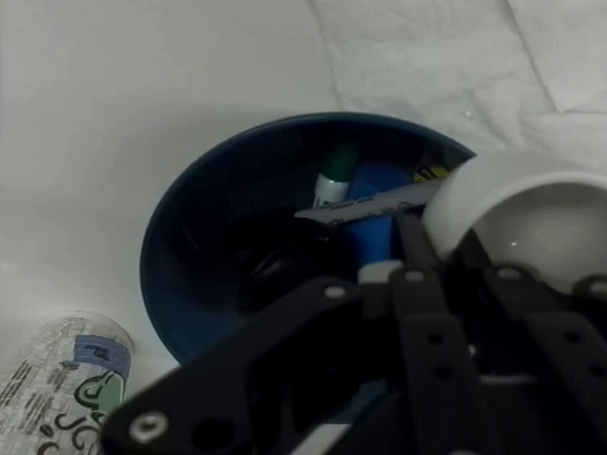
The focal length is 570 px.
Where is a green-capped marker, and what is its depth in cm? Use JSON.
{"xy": [332, 180], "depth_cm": 27.4}
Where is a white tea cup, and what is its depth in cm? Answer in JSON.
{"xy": [554, 228], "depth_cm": 19.3}
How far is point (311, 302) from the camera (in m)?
0.12
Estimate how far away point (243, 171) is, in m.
0.27
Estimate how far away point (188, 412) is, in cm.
8.7
